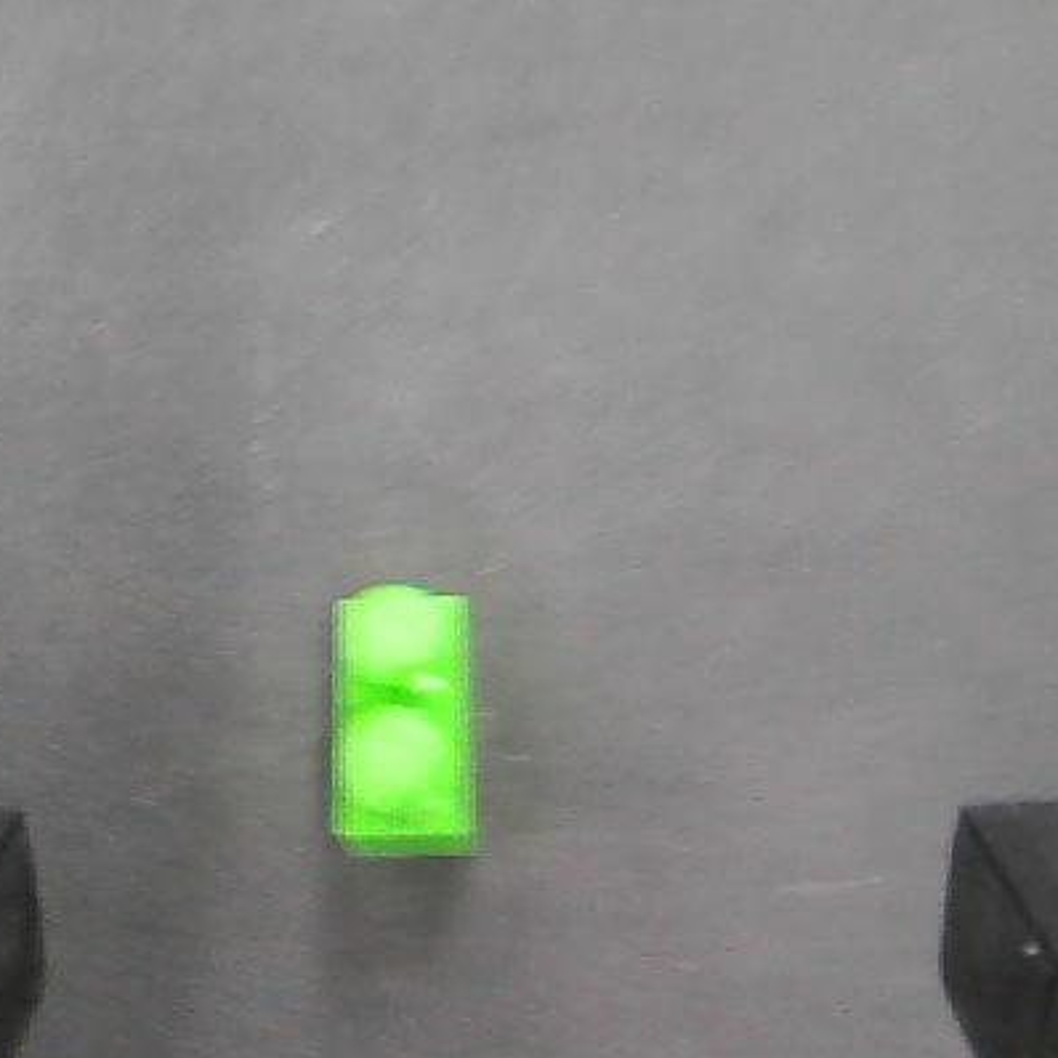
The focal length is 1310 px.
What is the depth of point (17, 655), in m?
0.384
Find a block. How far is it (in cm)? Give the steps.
Position in the image: (408, 727)
Endpoints: (404, 583), (404, 854)
Size in the image = 854 − 583 = 271 px
Actual size ≈ 7.0 cm
Distance = focal length × actual size ÷ size in the image = 1310 × 7.0 ÷ 271 = 33.8 cm
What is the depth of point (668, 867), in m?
0.352
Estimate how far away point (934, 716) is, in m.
0.368
